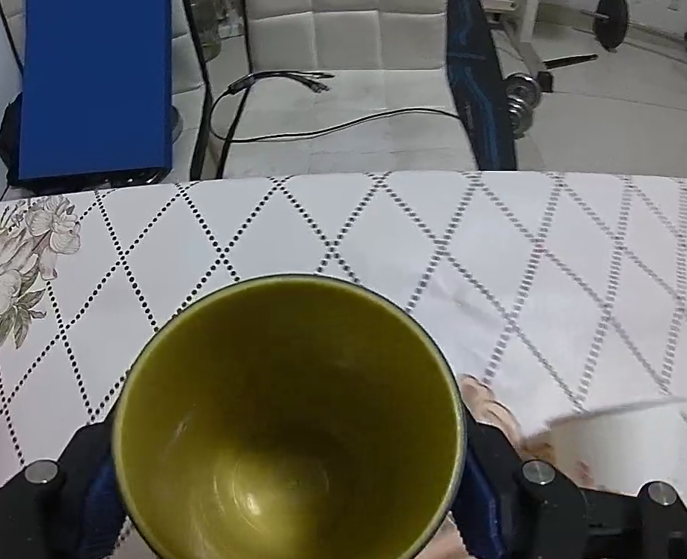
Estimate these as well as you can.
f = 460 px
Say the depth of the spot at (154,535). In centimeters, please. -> 7.4 cm.
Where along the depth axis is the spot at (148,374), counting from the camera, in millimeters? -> 89 mm.
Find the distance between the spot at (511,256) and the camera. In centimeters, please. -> 28.1 cm.
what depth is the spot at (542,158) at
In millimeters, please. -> 1343 mm.
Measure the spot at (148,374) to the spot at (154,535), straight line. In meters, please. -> 0.034 m.
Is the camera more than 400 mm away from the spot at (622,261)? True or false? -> False.
